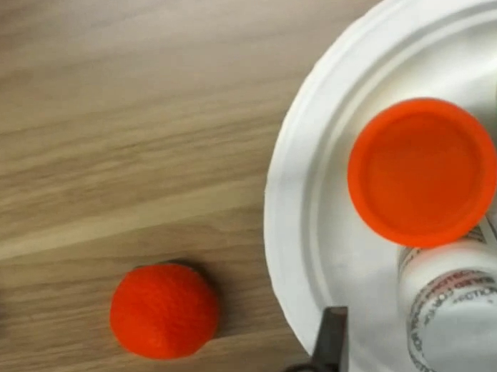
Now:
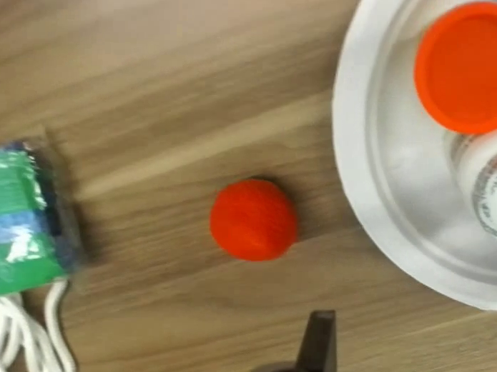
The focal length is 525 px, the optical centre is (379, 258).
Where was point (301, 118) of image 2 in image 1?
[236, 201]
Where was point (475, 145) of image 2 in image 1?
[419, 260]
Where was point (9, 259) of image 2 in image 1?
out of view
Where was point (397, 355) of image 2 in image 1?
out of view
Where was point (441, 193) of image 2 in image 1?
[394, 301]
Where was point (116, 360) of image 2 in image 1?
out of view
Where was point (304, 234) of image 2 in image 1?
[227, 330]
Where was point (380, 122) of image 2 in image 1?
[324, 214]
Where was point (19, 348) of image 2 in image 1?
out of view
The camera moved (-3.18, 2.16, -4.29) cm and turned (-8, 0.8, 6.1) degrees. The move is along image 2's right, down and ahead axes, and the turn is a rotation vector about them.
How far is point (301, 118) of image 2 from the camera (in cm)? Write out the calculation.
Match in image 1: (236, 201)
Lens distortion: small
Without the rotation = (236, 201) rotated by (8, -0.8, -6.1) degrees = (215, 142)
Shift in x = 215 − 301 = -86 px
Pixels from centre = 215 − 379 = -164 px
Depth = (focal length × move right − pixels from centre × move ahead) ÷ shift = (525 × (-3.18) − (-164) × (-4.29)) ÷ (-86) = (-1669.5 − 703.56) ÷ (-86) = -2373.06 ÷ (-86) = 27.6 cm
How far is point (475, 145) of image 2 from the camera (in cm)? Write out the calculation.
Match in image 1: (419, 260)
Lens distortion: small
Without the rotation = (419, 260) rotated by (8, -0.8, -6.1) degrees = (408, 182)
Shift in x = 408 − 475 = -67 px
Pixels from centre = 408 − 379 = 29 px
Depth = (focal length × move right − pixels from centre × move ahead) ÷ shift = (525 × (-3.18) − 29 × (-4.29)) ÷ (-67) = (-1669.5 − (-124.41)) ÷ (-67) = -1545.09 ÷ (-67) = 23.1 cm
